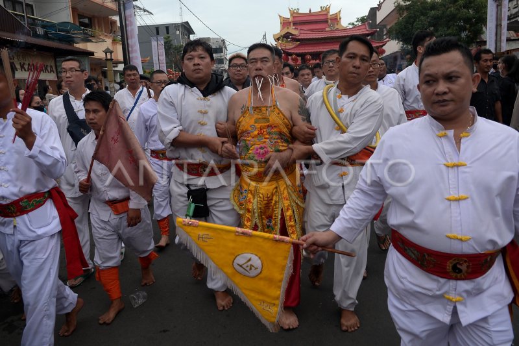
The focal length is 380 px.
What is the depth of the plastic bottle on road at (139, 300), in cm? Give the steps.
Edges: (130, 302), (147, 294)
Real span: about 17.0 cm
Span in pixels = sqrt((147 - 130)^2 + (302 - 294)^2) = 19 px
Distance = focal length * real span / span in pixels = 380 * 17.0 / 19 = 340.0 cm
